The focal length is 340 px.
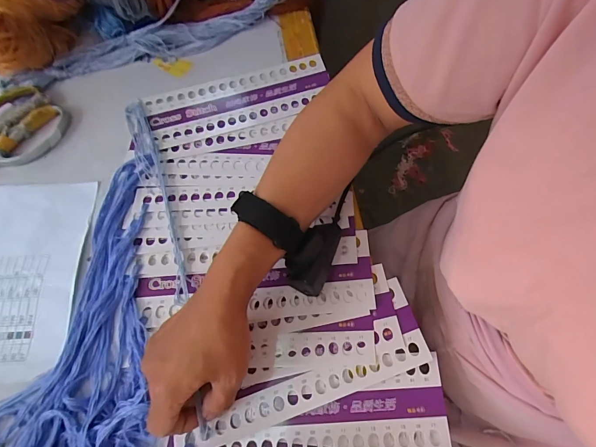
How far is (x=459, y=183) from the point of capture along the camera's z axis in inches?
43.40

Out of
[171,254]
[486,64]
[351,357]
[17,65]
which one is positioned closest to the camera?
[486,64]

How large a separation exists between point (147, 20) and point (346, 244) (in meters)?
0.42

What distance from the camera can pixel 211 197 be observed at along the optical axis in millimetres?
405

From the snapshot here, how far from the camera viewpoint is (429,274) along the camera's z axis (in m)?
0.38

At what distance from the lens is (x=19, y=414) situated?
35.1 cm

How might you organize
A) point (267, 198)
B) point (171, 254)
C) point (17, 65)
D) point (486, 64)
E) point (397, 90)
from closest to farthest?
point (486, 64), point (397, 90), point (267, 198), point (171, 254), point (17, 65)

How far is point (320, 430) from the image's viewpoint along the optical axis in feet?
1.02

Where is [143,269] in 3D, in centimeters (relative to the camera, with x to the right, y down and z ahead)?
(-15.8, 4.8, 38.3)

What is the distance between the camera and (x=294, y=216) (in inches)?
11.84

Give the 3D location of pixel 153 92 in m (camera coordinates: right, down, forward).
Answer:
(-0.183, -0.172, 0.472)

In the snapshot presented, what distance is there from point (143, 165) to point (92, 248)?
0.11 metres

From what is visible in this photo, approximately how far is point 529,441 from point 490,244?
26.1 cm

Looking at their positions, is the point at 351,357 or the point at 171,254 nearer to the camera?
the point at 351,357

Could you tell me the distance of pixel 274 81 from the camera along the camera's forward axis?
45.9 centimetres

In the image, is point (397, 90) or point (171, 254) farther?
point (171, 254)

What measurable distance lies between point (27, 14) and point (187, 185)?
0.981 ft

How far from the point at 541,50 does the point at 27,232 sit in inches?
19.81

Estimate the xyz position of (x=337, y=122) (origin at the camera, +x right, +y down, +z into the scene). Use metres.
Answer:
(0.036, -0.089, 0.297)

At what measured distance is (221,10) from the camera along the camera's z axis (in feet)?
1.63

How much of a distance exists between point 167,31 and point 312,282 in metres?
0.41

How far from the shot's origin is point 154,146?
43.6cm

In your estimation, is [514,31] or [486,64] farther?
[486,64]
